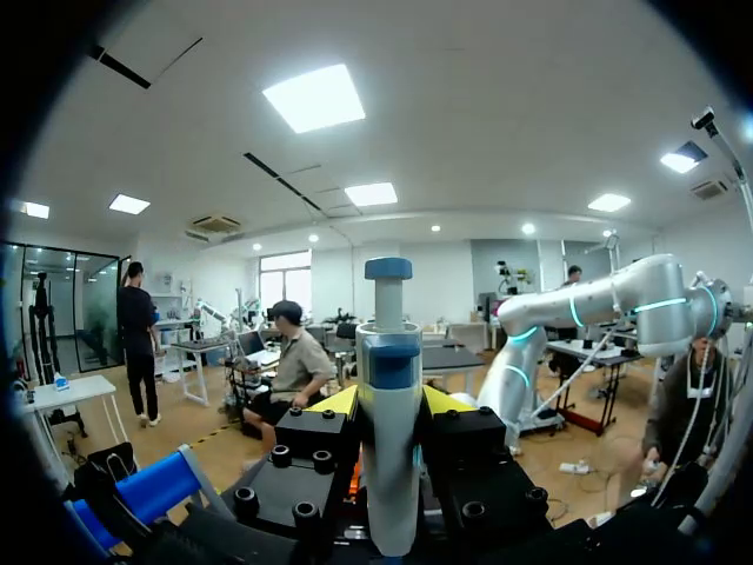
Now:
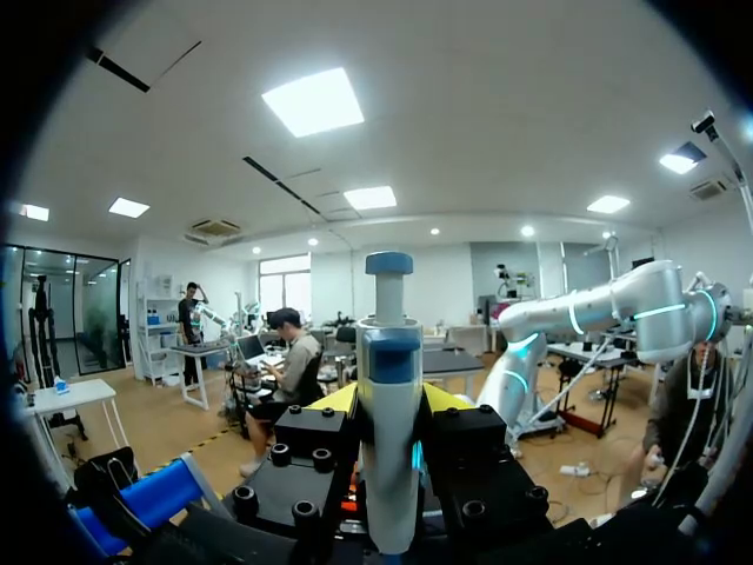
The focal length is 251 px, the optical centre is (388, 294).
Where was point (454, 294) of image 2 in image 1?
[455, 291]
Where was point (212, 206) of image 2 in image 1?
[212, 203]
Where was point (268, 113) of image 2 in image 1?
[269, 109]
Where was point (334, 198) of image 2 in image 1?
[335, 194]
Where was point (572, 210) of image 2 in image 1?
[572, 208]
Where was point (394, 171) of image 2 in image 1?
[394, 168]
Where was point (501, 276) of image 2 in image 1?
[502, 272]
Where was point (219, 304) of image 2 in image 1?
[219, 300]
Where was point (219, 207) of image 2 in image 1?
[220, 204]
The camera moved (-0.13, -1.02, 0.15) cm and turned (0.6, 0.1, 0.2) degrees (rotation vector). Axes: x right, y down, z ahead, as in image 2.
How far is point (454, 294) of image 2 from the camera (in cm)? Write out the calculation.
In image 1: (455, 291)
Lens distortion: small
Without the rotation = (455, 291) rotated by (-0.6, -0.1, -0.2) degrees = (455, 293)
Shift in x = 455 - 454 = 1 px, too small to triangulate
Depth by eye ≈ 524.3 cm
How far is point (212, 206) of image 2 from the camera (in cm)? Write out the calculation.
In image 1: (212, 203)
Lens distortion: too large to triangulate
Depth by eye ≈ 259.1 cm
